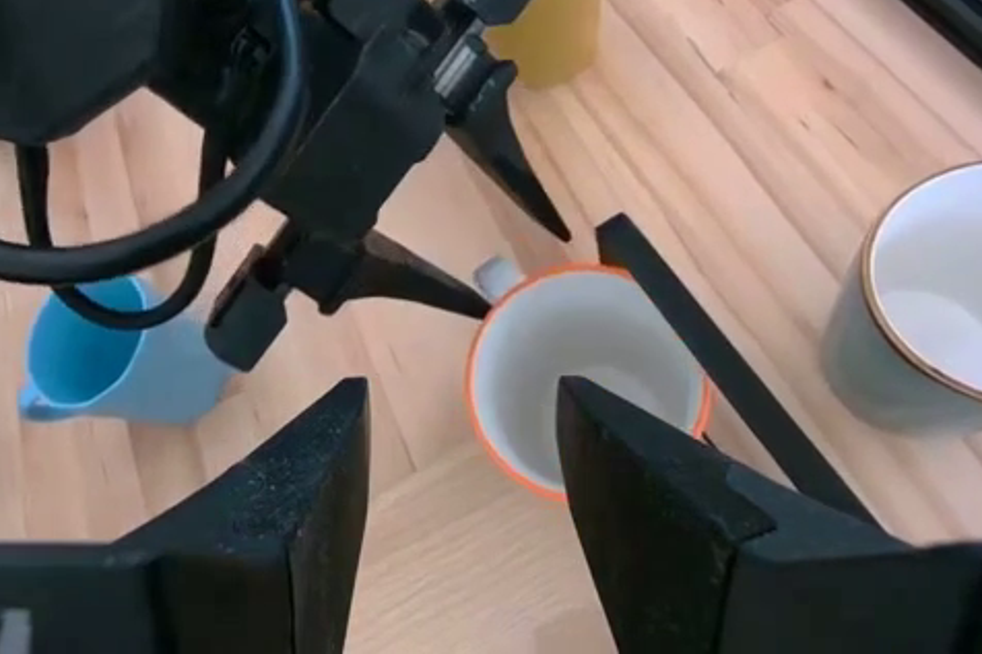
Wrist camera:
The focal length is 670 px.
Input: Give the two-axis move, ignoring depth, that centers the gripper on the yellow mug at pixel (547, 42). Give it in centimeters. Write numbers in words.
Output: eight centimetres right, then five centimetres up
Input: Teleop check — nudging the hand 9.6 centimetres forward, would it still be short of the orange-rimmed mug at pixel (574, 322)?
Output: yes
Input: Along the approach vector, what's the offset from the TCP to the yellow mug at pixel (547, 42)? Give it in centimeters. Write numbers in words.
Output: thirty-five centimetres
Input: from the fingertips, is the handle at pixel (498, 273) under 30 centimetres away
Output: yes
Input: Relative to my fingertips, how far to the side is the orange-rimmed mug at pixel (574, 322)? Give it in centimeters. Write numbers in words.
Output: five centimetres right
